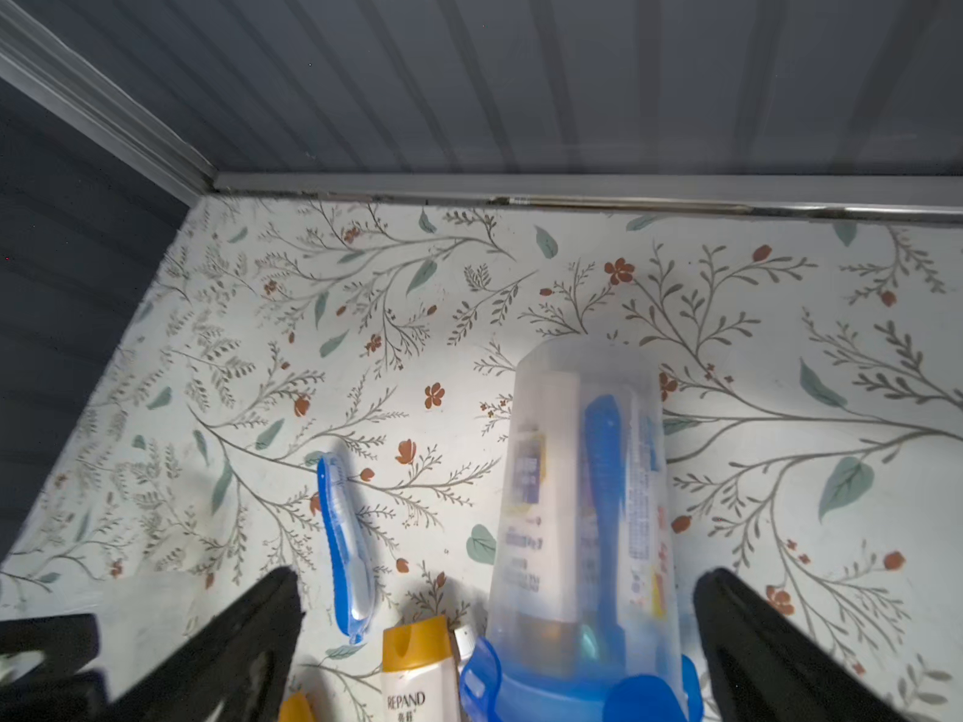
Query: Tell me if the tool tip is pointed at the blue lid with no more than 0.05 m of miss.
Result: No.
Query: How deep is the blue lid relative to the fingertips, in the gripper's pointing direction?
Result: About 0.016 m.
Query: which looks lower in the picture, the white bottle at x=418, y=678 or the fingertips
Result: The white bottle at x=418, y=678.
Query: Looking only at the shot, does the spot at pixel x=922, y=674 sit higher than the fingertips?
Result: No.
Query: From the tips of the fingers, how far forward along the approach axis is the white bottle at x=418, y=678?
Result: About 0.054 m.
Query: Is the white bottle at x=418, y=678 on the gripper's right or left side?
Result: Left.
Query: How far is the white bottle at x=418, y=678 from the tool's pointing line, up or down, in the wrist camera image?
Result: 0.138 m down.
